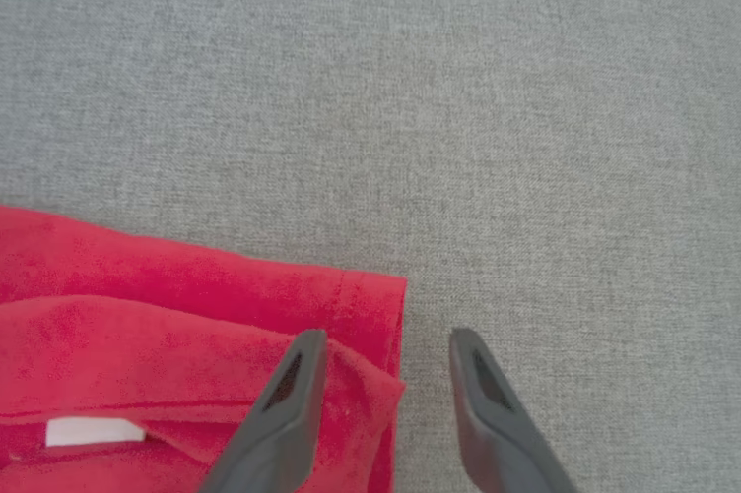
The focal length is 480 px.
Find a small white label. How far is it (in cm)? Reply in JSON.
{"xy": [93, 431], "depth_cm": 13.0}
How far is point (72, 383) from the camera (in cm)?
12.5
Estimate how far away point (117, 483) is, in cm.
12.7
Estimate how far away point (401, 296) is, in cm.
14.3
